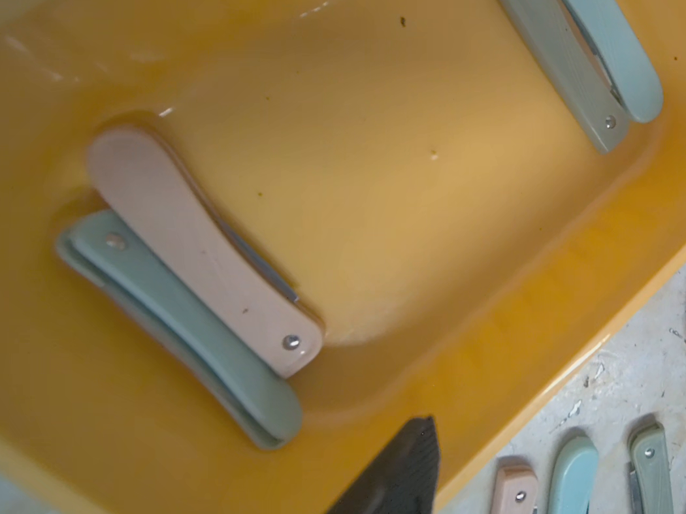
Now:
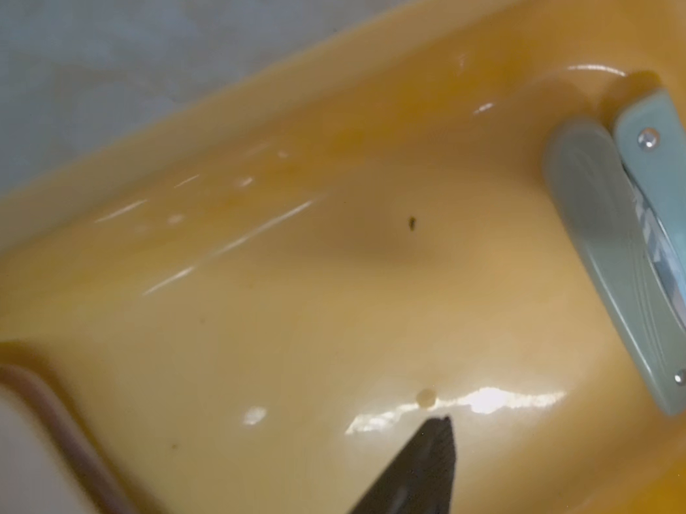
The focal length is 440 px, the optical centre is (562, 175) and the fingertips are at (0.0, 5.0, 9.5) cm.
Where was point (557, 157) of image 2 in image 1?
out of view
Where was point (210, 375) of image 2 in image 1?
[282, 141]
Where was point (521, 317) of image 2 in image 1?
[492, 91]
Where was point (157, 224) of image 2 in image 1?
[227, 9]
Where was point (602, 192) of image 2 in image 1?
out of view
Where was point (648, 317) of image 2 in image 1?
[580, 79]
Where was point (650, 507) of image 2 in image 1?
[609, 221]
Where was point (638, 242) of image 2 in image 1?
[561, 22]
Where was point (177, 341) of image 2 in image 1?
[254, 113]
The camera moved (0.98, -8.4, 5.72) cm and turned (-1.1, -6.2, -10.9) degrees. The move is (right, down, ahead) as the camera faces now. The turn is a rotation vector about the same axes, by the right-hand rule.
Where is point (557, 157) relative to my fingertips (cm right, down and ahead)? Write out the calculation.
Match in image 1: out of view, so can't triangulate
Depth ≈ 12.7 cm
Right of the camera = (x - centre x) × depth / focal length = (557 - 562) × 12.7 / 440 = -0.1 cm
Down from the camera = (y - centre y) × depth / focal length = (157 - 175) × 12.7 / 440 = -0.5 cm
From the fingertips = (right, down, depth) - fingertips = (-0.1, -0.5, 12.7) - (0.0, 5.0, 9.5) = (-0.1, -5.5, 3.2) cm
Would the fingertips close on that exact spot? no
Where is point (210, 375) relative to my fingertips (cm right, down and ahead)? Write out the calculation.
Match in image 1: (282, 141)
Lens distortion: small
Without the rotation = (282, 141) rotated by (1.1, 6.2, 10.9) degrees = (355, 90)
Parallax in y = 90 - 375 = -285 px
Pixels from centre = 90 - 175 = -85 px
Depth = (focal length × move down - pixels from centre × move ahead) / parallax = (440 × (-8.4) - (-85) × 5.72) / (-285) = (-3696 - (-486.2)) / (-285) = -3209.8 / (-285) = 11.3 cm
Right of the camera ≈ -9.1 cm
Down from the camera ≈ 4.8 cm
From the fingertips = (right, down, depth) - fingertips = (-9.1, 4.8, 11.3) - (0.0, 5.0, 9.5) = (-9.1, -0.2, 1.8) cm
Would the fingertips close on that exact spot? no
